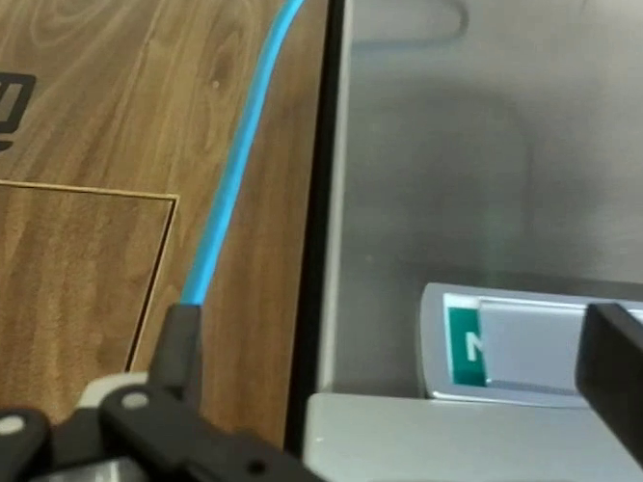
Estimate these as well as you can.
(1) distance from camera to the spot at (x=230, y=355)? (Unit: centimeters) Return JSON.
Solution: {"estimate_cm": 28.5}
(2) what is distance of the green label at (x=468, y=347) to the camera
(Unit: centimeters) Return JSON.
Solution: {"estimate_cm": 27.0}
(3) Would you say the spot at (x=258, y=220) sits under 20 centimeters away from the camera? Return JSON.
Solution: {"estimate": false}
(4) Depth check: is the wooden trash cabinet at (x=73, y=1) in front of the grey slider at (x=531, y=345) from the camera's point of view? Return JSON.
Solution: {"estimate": false}
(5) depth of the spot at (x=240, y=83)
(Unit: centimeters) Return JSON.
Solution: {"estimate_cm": 40.4}
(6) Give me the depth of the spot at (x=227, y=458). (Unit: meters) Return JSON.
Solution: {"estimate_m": 0.093}
